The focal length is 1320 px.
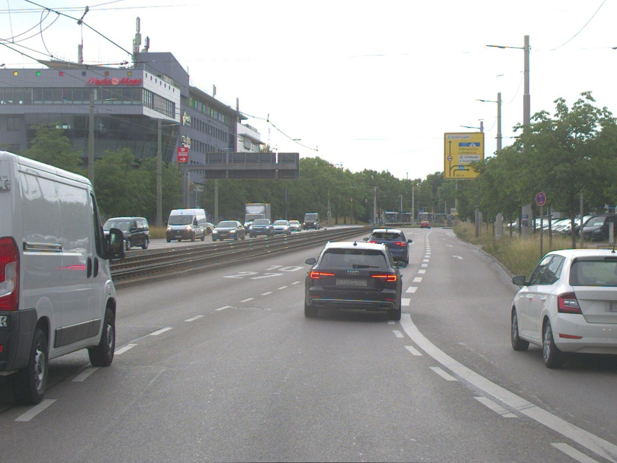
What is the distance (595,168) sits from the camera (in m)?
41.1

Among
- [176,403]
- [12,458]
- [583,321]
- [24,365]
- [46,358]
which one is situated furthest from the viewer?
[583,321]

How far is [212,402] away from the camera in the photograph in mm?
12887

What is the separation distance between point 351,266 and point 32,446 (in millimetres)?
13672

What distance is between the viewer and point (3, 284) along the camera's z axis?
33.7ft

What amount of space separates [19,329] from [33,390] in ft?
3.24

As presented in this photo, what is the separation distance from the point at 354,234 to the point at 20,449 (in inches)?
544

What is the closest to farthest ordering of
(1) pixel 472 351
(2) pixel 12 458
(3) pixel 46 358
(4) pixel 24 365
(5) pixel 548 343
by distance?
1. (2) pixel 12 458
2. (4) pixel 24 365
3. (3) pixel 46 358
4. (5) pixel 548 343
5. (1) pixel 472 351

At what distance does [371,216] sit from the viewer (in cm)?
2304

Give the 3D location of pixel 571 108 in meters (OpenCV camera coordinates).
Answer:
(8.52, -3.97, 42.84)

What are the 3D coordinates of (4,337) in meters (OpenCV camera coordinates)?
(-2.35, 0.81, 10.21)

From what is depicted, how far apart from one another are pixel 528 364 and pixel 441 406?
4842 mm

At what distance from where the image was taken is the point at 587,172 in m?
41.5

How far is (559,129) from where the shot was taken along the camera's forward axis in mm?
42657

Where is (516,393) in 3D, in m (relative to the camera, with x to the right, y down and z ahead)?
(2.19, 1.69, 13.92)

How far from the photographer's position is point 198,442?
1039cm

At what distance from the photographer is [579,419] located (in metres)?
11.9

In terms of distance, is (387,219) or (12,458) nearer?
(12,458)

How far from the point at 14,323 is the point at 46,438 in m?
0.92

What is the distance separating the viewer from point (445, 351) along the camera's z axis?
19.2m

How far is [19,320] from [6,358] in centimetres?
43

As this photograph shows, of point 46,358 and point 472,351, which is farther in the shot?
point 472,351
